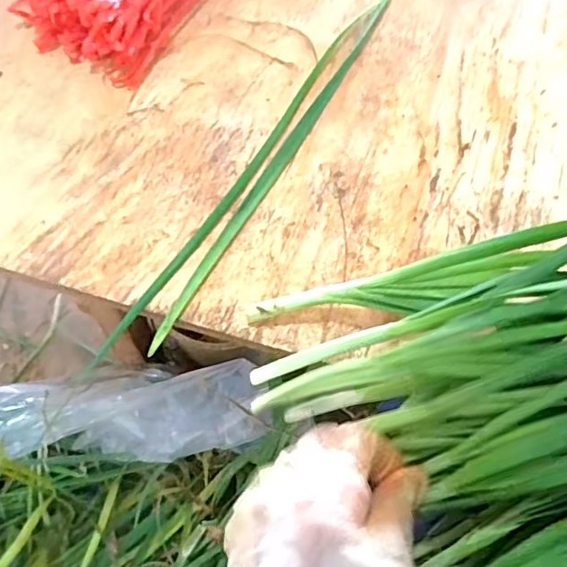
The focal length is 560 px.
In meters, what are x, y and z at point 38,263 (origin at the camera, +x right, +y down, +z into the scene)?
(-0.136, -0.011, 0.308)

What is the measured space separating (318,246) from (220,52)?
0.536ft

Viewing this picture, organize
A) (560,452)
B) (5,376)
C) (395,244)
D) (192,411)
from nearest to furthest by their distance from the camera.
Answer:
(560,452) → (395,244) → (192,411) → (5,376)

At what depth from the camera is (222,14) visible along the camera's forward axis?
1.275 feet

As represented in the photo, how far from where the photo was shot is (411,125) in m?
0.34

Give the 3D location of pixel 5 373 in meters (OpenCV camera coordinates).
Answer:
(-0.415, 0.134, 0.835)

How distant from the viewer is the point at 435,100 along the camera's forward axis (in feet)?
1.14

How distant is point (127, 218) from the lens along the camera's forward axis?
319 millimetres

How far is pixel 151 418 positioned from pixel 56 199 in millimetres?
169

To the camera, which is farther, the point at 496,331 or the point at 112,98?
the point at 112,98

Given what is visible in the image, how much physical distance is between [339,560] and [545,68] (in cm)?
32.1

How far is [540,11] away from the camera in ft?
1.24

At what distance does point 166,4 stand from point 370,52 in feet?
0.46

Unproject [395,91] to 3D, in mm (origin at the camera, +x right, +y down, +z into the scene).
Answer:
(71, -122, 353)

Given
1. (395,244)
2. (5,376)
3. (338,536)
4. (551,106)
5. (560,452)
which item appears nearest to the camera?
(338,536)

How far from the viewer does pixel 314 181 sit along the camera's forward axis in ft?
1.06

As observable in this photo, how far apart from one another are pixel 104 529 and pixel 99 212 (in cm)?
28.6

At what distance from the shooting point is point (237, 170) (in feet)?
1.08

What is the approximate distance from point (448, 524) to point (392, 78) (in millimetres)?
263

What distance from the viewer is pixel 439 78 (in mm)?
356

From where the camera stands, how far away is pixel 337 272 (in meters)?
0.30

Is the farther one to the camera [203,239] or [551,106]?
[551,106]

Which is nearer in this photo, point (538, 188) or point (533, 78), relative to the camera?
point (538, 188)
